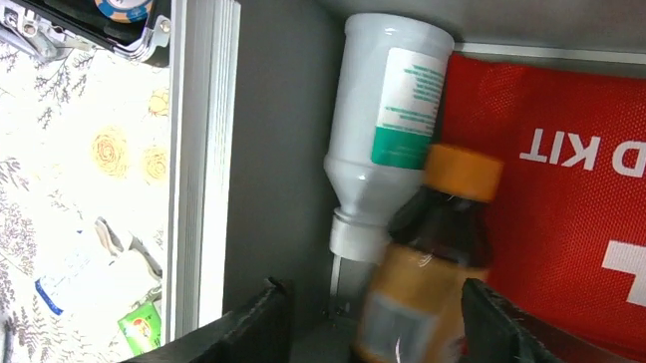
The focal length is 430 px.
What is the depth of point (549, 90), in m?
0.164
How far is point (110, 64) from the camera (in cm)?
27.0
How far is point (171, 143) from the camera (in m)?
0.118
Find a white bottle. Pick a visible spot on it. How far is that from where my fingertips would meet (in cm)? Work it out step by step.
Where the fingertips would meet: pixel (377, 289), depth ≈ 14.9 cm
White bottle: pixel (398, 49), depth ≈ 16.5 cm
Ahead = object depth − fingertip depth = 16.5 − 14.9 = 1.6 cm
Right of the fingertips ≈ 0.8 cm
Down from the fingertips ≈ -9.0 cm
Straight-line distance = √(ahead² + right² + down²) = √(1.6² + 0.8² + (-9.0)²) = 9.2 cm
